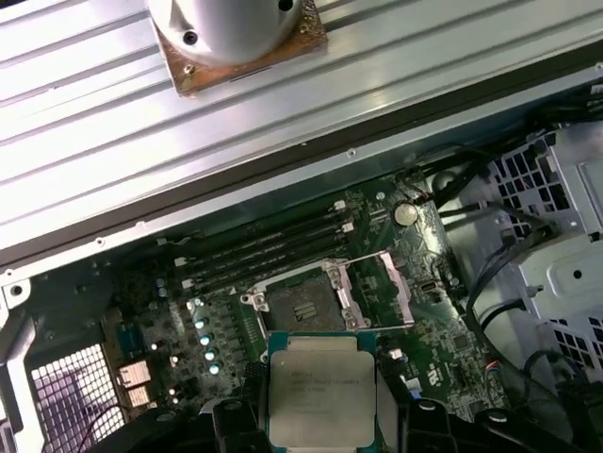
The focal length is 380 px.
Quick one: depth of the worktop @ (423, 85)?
around 36.9 centimeters
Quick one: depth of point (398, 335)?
around 33.1 centimeters
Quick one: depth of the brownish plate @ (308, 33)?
around 36.4 centimeters
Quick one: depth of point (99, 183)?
around 36.8 centimeters
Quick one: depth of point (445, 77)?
around 36.9 centimeters
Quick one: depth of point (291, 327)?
around 33.0 centimeters
